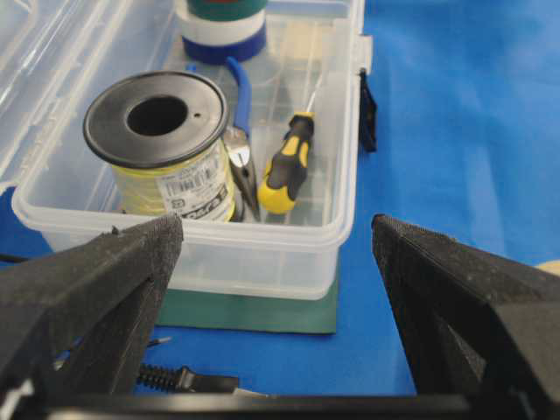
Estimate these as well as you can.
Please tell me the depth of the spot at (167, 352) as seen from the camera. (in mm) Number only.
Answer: 312
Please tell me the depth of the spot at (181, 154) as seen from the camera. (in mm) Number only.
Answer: 288
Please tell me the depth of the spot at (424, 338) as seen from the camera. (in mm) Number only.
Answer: 131
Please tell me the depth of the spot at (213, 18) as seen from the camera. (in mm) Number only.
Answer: 444
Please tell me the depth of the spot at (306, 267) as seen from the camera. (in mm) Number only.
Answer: 292
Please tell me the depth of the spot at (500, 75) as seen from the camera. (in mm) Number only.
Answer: 455
